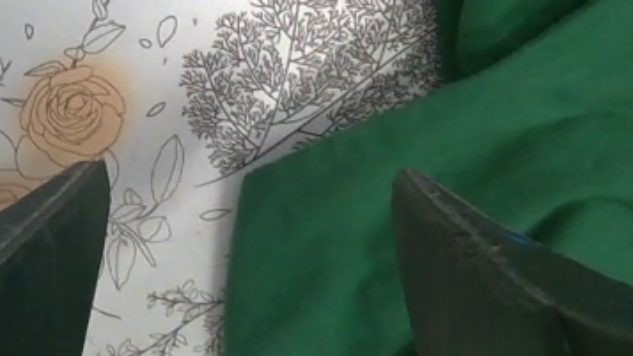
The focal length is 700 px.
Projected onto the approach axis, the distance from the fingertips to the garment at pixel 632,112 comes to 3.0 cm.
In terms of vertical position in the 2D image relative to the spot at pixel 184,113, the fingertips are further down.
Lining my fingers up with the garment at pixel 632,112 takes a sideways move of 9.9 cm right.
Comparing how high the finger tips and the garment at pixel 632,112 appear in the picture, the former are lower.
